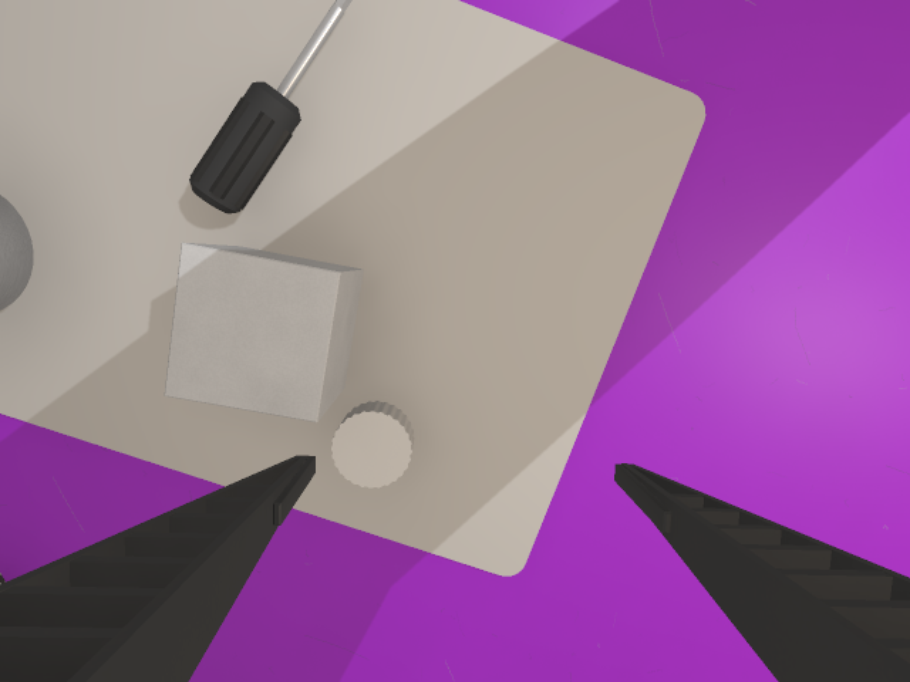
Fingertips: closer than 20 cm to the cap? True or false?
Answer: True
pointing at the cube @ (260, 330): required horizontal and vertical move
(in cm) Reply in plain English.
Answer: Just 7.0 cm to the left and 3.6 cm up.
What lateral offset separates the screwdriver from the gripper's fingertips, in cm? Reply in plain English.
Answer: About 7.8 cm to the left, I think.
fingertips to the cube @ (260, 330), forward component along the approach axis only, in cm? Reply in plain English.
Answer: 4.4 cm.
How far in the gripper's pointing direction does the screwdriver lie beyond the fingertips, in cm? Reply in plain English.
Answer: 7.2 cm.
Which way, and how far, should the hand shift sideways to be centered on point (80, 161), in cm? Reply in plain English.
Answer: For point (80, 161): 16.1 cm to the left.
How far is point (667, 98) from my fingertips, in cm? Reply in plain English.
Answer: approx 18.5 cm
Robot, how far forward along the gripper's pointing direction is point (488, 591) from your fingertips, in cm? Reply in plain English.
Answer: Roughly 10.7 cm ahead of the tips.
